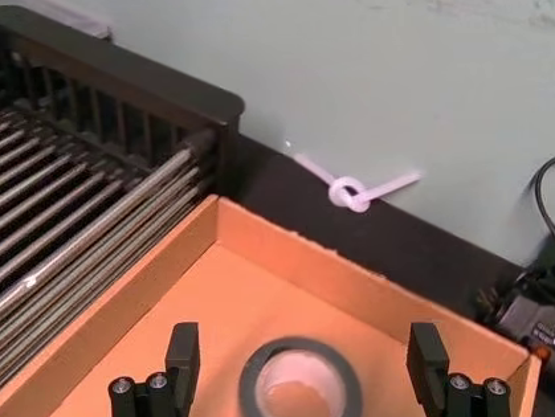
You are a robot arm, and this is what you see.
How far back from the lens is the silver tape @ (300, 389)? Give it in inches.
Approx. 11.0 inches.
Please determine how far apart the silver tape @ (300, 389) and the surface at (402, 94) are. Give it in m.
Approx. 0.190 meters.
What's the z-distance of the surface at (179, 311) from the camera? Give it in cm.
Approx. 30.6 centimeters.
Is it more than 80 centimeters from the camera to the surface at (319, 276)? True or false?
False.
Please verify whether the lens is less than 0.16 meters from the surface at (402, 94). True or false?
False.
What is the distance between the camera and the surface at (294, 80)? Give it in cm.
Approx. 37.6 centimeters.
